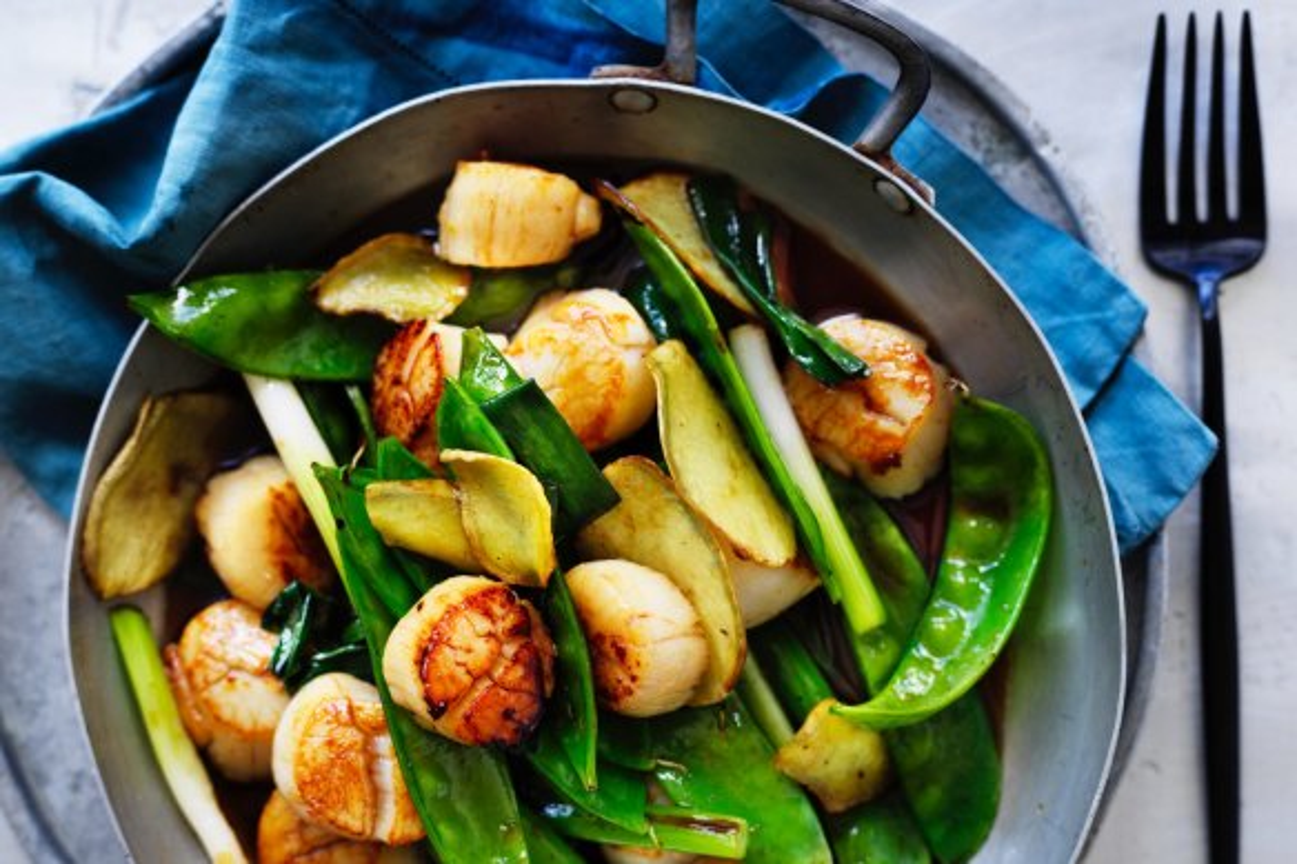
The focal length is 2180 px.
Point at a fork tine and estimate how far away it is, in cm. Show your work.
Location: (1251, 143)
Edge pixels: (1244, 12), (1258, 236)
Size in the image = √((1258 − 1244)² + (236 − 12)²) = 224 px
Actual size ≈ 5.3 cm
Depth = focal length × actual size ÷ size in the image = 2180 × 5.3 ÷ 224 = 51.6 cm
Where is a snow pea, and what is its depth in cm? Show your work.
Location: (973, 565)
Edge pixels: (913, 722), (1024, 418)
Size in the image = √((1024 − 913)² + (722 − 418)²) = 324 px
Actual size ≈ 7.1 cm
Depth = focal length × actual size ÷ size in the image = 2180 × 7.1 ÷ 324 = 47.8 cm
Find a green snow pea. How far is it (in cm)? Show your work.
Location: (423, 756)
Edge pixels: (320, 467), (489, 858)
Size in the image = √((489 − 320)² + (858 − 467)²) = 426 px
Actual size ≈ 8.9 cm
Depth = focal length × actual size ÷ size in the image = 2180 × 8.9 ÷ 426 = 45.5 cm
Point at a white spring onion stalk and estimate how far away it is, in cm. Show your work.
Location: (805, 471)
Edge pixels: (740, 327), (873, 625)
Size in the image = √((873 − 740)² + (625 − 327)²) = 326 px
Actual size ≈ 7.1 cm
Depth = focal length × actual size ÷ size in the image = 2180 × 7.1 ÷ 326 = 47.5 cm
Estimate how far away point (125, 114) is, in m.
0.50
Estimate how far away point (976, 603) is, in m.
0.48
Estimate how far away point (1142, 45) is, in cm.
52.2
